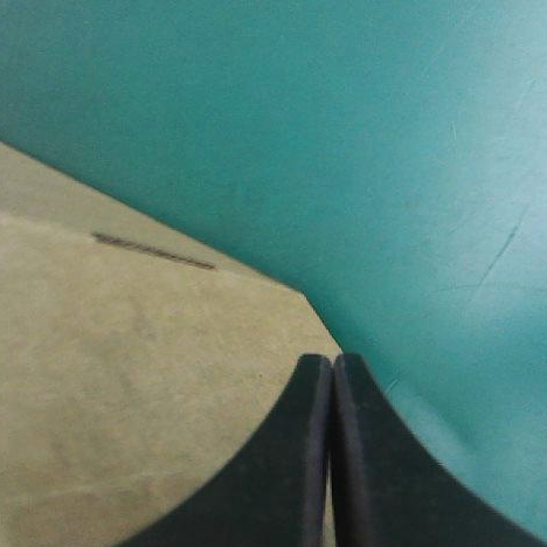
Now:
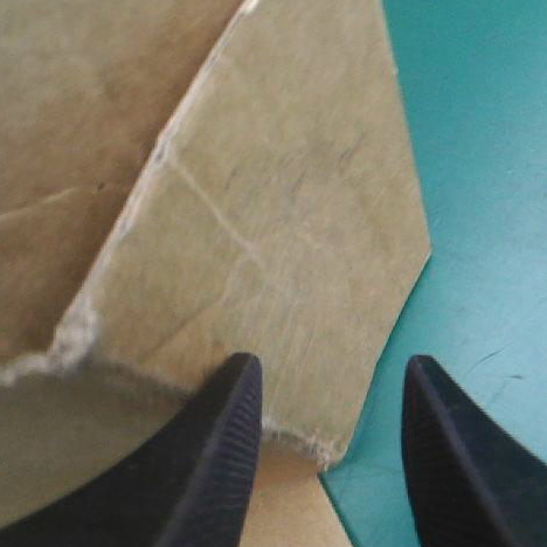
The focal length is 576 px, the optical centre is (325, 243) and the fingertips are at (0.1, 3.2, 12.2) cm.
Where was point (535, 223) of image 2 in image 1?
[405, 237]
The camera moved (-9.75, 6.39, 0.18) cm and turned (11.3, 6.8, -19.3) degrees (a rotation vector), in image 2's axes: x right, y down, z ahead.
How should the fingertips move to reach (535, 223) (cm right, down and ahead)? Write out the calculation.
Same point in image 1: (405, 237)
Lens distortion: small
Without the rotation = (405, 237) rotated by (-11.3, -6.8, 19.3) degrees = (316, 365)
Parallax in x = 316 - 535 = -219 px
Pixels from centre = 316 - 325 = -9 px
Depth = (focal length * move right - pixels from centre * move ahead) / parallax = (576 * (-9.75) - (-9) * 0.18) / (-219) = (-5616 - (-1.62)) / (-219) = -5614.38 / (-219) = 25.6 cm
Right of the camera = (x - centre x) * depth / focal length = (535 - 325) * 25.6 / 576 = 9.3 cm
Down from the camera = (y - centre y) * depth / focal length = (223 - 243) * 25.6 / 576 = -0.9 cm
Offset = (right, down, depth) - fingertips = (9.3, -0.9, 25.6) - (0.1, 3.2, 12.2) = (9.2, -4.1, 13.4) cm
If I closed now, would that point be between the fingertips? no
